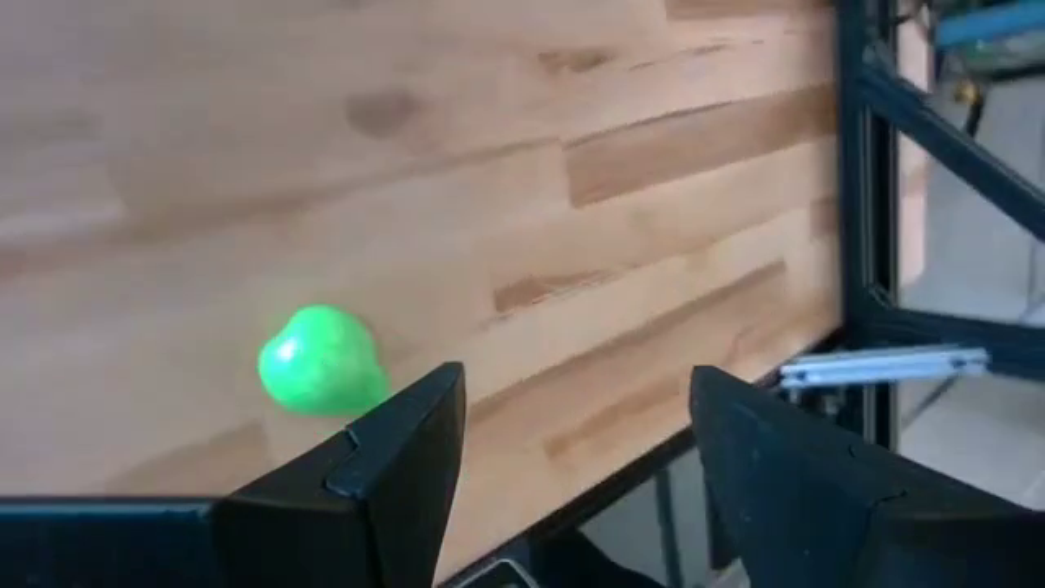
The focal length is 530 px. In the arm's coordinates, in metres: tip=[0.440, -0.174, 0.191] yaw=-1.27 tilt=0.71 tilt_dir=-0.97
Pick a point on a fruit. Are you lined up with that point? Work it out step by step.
Fruit: pixel (319, 360)
Going straight down, the gripper lands at: (315, 297)
Gap right in the picture: about -0.006 m
Gap up in the picture: about -0.023 m
Picture right, in the arm's axes = (cos(yaw), sin(yaw)) = (cos(-1.27), sin(-1.27)) = (0.296, -0.955)
Picture up, in the arm's axes = (-sin(yaw), cos(yaw)) = (0.955, 0.296)
Move = gap right * picture right + gap up * picture up = -0.006 * (0.296, -0.955) + (-0.023) * (0.955, 0.296) = (-0.024, -0.001) m
New position = tip + move = (0.440, -0.174) + (-0.024, -0.001) = (0.416, -0.175) m
Distance to move = sqrt((-0.024)^2 + (-0.001)^2) = 0.024 m
Lined up (within 0.02 m)? 0.024 >= 0.02, so no
